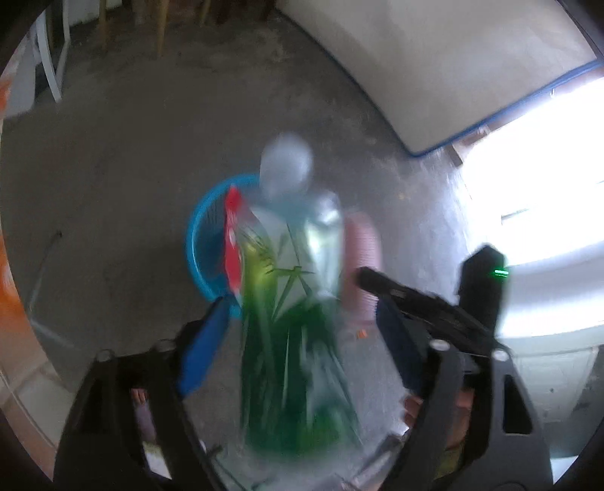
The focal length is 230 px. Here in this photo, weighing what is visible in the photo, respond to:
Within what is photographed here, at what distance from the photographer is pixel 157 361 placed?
0.066 meters

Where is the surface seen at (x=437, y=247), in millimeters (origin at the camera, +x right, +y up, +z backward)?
(634, -36, -967)

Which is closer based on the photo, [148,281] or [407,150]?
[148,281]

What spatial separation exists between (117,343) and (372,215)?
0.879m

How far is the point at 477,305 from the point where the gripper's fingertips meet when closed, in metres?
0.161

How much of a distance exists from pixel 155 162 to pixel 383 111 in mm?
1021

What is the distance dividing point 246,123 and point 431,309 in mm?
715

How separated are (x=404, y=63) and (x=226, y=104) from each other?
2.615 ft

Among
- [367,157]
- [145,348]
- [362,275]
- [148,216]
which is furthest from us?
[367,157]

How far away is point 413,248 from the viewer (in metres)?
0.873

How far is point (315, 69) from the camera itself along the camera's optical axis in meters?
0.875

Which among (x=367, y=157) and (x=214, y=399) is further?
(x=367, y=157)

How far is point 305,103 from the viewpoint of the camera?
2.584 feet

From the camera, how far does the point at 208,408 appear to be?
0.434 meters

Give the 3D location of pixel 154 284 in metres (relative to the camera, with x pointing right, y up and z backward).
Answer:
(-0.351, -0.104, -0.461)

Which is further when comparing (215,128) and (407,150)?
(407,150)

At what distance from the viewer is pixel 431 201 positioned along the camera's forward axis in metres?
1.021

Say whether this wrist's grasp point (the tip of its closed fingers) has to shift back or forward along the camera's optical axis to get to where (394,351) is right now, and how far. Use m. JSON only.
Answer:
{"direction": "back", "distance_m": 0.036}

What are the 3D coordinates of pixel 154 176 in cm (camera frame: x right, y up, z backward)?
(-39.2, 16.8, -50.7)

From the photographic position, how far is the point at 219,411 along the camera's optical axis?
1.450 feet

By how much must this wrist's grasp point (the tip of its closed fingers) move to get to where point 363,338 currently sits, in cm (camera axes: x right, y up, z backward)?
(18.9, -27.4, -53.6)

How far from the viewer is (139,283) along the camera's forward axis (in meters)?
0.443

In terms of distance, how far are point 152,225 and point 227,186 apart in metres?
0.269

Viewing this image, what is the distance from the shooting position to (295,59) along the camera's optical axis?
33.01 inches

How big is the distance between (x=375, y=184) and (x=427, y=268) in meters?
0.426

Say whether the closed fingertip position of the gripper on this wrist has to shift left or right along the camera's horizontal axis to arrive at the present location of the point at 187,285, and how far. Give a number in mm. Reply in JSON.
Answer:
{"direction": "left", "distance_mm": 276}

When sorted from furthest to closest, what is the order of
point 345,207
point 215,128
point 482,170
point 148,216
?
point 482,170 > point 345,207 > point 215,128 > point 148,216
